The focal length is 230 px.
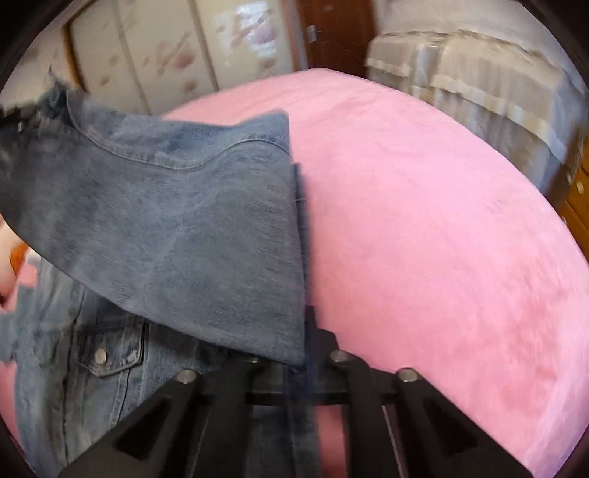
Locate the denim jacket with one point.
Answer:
(177,221)

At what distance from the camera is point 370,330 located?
5.04 inches

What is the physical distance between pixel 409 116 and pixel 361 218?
0.322 meters

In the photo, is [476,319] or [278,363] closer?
[278,363]

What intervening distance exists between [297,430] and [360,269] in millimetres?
112

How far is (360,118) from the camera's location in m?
0.341

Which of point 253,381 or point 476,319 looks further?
point 476,319

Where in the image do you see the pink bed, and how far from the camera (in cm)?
(442, 221), 16.9 cm

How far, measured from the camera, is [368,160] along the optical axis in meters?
0.241

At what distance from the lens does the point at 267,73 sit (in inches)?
58.98

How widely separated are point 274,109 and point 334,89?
0.745 ft

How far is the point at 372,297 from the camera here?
5.55 inches

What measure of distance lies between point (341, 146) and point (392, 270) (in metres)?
0.199

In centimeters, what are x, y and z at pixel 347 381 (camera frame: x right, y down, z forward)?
(1.8, 4.4, 6.8)

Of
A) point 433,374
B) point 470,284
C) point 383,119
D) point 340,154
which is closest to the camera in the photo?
point 433,374

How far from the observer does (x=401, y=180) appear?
210mm

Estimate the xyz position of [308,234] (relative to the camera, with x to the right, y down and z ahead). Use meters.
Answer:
(0.011, -0.015, 0.181)

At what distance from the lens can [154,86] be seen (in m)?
1.318

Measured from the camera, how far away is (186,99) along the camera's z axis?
4.996 ft
